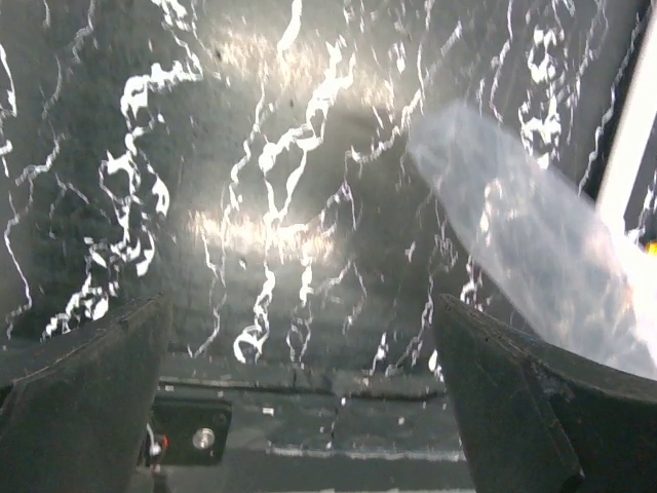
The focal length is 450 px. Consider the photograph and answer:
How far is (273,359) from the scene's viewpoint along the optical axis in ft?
1.353

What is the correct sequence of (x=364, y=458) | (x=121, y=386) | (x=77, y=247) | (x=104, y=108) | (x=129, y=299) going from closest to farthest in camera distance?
(x=121, y=386)
(x=104, y=108)
(x=77, y=247)
(x=129, y=299)
(x=364, y=458)

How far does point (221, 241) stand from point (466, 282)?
24.7 cm

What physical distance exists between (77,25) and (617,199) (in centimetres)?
48.7

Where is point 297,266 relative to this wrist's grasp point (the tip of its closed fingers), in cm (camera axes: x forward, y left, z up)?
(24.1, 1.8, 0.2)

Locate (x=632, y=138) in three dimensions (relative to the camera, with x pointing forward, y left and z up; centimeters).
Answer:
(42.8, -28.6, 10.2)

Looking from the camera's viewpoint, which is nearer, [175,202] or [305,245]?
[175,202]

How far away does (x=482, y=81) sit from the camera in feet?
1.277

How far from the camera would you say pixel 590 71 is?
41.9 centimetres

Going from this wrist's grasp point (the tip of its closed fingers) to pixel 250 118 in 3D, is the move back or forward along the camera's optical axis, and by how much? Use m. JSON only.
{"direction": "forward", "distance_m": 0.191}

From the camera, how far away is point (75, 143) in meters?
0.309

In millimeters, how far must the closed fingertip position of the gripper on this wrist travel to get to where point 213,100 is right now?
233

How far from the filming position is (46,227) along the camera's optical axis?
0.319 metres

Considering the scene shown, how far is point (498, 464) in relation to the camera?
10.1 cm

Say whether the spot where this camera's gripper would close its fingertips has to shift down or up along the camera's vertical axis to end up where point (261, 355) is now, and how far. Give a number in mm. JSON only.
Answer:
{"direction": "down", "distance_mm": 82}

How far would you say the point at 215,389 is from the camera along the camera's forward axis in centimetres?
41.1

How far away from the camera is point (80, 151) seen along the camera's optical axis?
1.021ft

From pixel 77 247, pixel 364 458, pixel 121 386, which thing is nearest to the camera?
pixel 121 386

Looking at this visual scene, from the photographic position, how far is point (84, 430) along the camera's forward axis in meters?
0.090

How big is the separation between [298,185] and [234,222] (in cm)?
6.1

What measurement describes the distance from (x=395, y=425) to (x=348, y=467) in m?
0.069

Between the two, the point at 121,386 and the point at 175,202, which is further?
the point at 175,202

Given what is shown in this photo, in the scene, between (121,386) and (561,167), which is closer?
(121,386)

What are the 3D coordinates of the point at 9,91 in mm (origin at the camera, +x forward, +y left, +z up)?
(287, 215, 104)

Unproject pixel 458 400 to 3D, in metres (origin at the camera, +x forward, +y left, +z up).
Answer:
(0.127, -0.037, -0.044)

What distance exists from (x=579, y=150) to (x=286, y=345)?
341 mm

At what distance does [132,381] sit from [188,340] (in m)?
0.278
